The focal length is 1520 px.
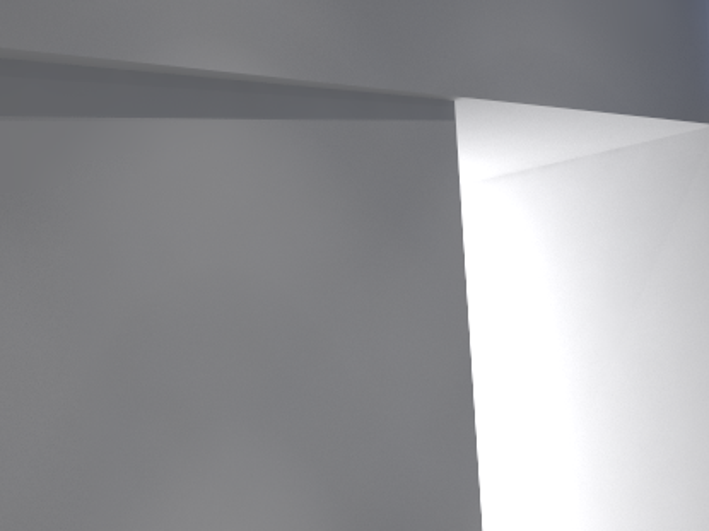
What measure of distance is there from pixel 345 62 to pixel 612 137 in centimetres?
119

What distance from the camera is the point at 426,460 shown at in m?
3.40

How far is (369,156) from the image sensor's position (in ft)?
11.1

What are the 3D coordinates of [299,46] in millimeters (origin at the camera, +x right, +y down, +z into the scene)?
(-117, -455, 3239)

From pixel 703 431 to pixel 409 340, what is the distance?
1184 mm

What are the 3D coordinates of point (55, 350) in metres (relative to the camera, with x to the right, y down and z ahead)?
(-0.56, 0.16, 2.82)

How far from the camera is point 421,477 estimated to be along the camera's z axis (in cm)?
338

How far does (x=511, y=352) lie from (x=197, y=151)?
1911mm

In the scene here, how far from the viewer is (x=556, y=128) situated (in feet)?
13.3

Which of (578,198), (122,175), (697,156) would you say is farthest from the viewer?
(578,198)

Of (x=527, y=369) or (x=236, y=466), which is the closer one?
(x=236, y=466)

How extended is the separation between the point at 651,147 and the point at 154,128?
181 centimetres

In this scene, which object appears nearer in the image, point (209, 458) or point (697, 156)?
point (209, 458)

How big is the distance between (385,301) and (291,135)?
0.42m

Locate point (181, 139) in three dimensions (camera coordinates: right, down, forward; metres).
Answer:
(-0.35, -0.25, 3.07)

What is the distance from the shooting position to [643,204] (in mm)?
4381

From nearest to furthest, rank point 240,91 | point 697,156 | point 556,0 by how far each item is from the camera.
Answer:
point 240,91 → point 556,0 → point 697,156

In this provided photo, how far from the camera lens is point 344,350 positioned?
3280 millimetres

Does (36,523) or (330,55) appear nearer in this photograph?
(36,523)

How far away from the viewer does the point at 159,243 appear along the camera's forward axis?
118 inches

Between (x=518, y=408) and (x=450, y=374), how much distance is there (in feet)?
4.26

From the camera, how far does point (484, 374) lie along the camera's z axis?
4837 mm

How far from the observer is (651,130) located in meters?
4.21
